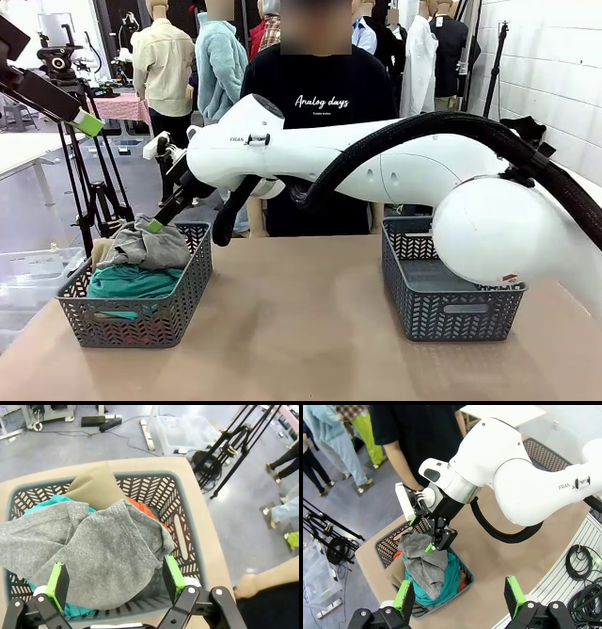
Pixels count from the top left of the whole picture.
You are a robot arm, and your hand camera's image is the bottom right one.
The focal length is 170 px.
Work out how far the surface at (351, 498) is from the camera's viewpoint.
2027 mm
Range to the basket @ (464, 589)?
465 mm
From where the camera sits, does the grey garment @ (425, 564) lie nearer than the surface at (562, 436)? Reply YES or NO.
YES
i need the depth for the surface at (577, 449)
1565 mm
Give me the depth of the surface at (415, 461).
735 mm
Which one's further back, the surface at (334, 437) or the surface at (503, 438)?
the surface at (334, 437)
